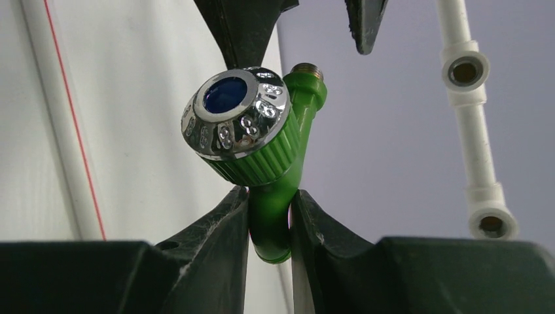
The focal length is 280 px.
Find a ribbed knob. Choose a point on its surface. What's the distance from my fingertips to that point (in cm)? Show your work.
Where the fingertips would meet: pixel (270, 190), depth ≈ 14.9 cm
Ribbed knob: pixel (239, 125), depth ≈ 9.3 cm
Ahead = object depth − fingertip depth = 9.3 − 14.9 = -5.6 cm
Right of the fingertips ≈ -0.9 cm
Down from the fingertips ≈ -2.8 cm
Distance = √(ahead² + right² + down²) = √((-5.6)² + (-0.9)² + (-2.8)²) = 6.3 cm
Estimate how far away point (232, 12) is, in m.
0.17
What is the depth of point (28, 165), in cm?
26.6
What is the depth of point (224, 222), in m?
0.09
